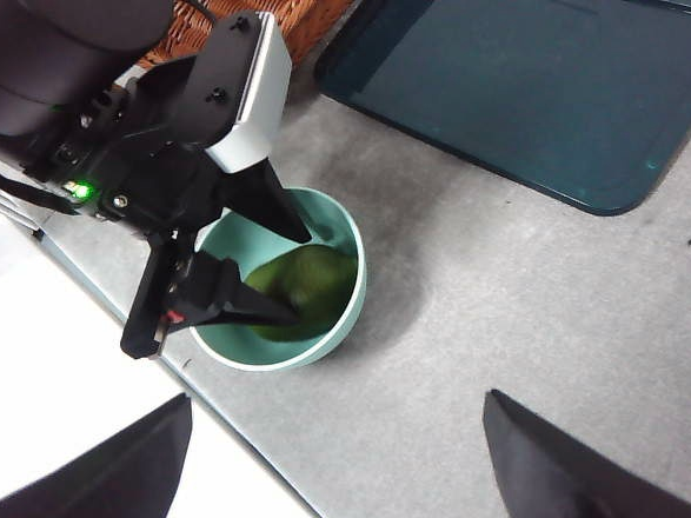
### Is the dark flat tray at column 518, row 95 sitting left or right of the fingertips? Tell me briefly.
Right for the dark flat tray at column 518, row 95.

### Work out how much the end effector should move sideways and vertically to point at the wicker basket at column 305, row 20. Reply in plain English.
2.5 centimeters to the left and 11.1 centimeters up to line up with the wicker basket at column 305, row 20.

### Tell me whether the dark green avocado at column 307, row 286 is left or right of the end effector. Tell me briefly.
The answer is left.

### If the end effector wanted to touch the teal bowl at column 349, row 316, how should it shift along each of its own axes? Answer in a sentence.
It's 0.6 centimeters to the right, 5.4 centimeters down and 16.6 centimeters forward.

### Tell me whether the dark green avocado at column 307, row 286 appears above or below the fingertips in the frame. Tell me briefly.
In the frame, the dark green avocado at column 307, row 286 is above the fingertips.

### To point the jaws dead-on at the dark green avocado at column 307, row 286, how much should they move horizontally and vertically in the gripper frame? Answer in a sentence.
Move the gripper 1.8 centimeters to the left and 4.4 centimeters down.

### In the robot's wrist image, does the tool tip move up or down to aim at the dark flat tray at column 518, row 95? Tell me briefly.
That's a move up.

